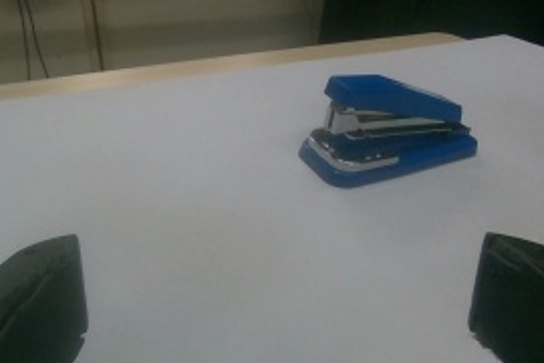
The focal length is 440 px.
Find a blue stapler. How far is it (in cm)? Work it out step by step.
Position in the image: (393, 132)
Endpoints: (305, 141), (456, 103)
Size in the image = sqrt((456 - 305)^2 + (141 - 103)^2) = 156 px
Actual size: about 11.2 cm
Depth = focal length * actual size / size in the image = 440 * 11.2 / 156 = 31.6 cm
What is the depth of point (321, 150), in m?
0.30
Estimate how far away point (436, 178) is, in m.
0.30
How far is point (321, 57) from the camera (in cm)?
56.2
